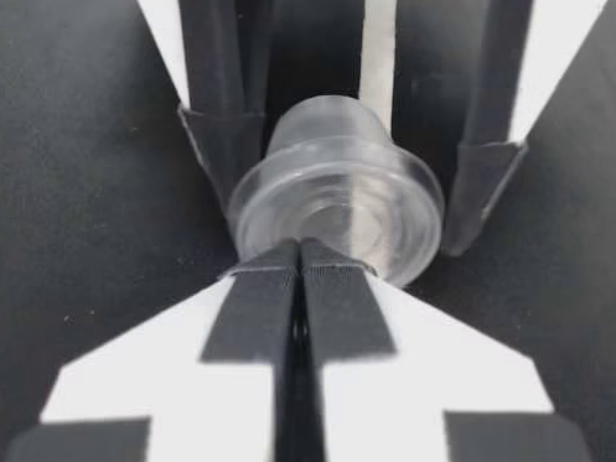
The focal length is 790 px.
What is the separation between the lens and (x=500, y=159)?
14.2 cm

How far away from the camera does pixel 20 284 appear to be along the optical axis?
0.600 feet

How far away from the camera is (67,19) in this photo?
8.45 inches

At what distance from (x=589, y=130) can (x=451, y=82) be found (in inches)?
1.50

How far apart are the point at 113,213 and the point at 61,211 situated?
0.041 feet

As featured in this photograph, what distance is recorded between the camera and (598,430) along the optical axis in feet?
0.579

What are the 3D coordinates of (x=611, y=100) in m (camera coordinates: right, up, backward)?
(0.082, 0.035, -0.212)

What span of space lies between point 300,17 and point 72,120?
68mm

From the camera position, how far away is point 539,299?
7.40 inches

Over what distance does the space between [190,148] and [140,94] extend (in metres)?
0.021

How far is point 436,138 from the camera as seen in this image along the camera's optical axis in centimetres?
20.5

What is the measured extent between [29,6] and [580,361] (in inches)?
6.69

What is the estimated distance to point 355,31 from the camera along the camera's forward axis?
0.217m

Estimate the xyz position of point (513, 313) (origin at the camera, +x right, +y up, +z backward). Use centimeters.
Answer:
(4.8, -2.0, -18.6)

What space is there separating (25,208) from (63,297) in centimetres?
2.6

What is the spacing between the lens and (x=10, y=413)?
0.171 metres

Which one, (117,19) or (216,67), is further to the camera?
(117,19)

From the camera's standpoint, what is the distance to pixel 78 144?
0.199m

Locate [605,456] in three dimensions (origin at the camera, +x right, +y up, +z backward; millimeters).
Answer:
(65, -50, -174)
